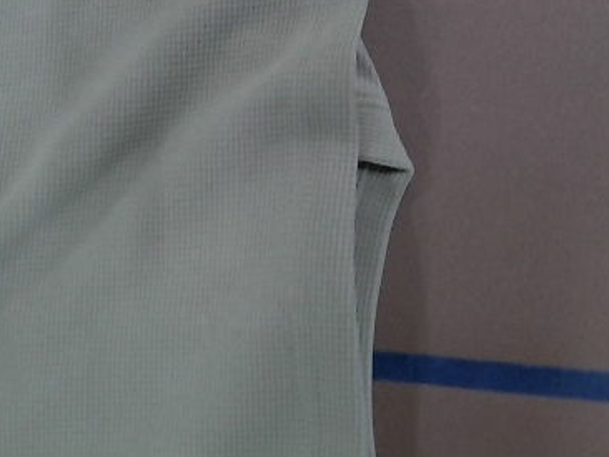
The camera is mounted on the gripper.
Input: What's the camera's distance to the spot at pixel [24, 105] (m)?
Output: approx. 0.290 m
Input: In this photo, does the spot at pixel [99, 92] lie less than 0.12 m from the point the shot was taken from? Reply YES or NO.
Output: NO
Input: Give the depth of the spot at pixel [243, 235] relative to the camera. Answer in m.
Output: approx. 0.272 m
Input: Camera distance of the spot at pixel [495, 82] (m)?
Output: approx. 0.257 m
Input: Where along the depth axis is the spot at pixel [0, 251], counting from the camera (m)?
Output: approx. 0.292 m
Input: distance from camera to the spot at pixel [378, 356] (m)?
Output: approx. 0.265 m
